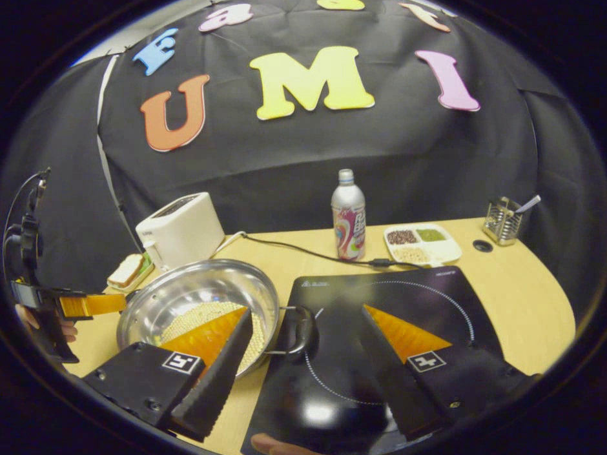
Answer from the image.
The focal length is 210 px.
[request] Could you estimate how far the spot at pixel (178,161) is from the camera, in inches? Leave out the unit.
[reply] 24.3
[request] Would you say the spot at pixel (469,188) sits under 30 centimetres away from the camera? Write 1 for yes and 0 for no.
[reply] 0
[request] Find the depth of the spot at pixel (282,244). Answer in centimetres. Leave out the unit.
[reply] 51.5
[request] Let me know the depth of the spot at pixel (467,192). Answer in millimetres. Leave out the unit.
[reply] 543
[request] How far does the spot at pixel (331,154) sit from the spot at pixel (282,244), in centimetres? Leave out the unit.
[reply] 33.0
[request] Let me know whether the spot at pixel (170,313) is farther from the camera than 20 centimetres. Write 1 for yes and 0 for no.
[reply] 1
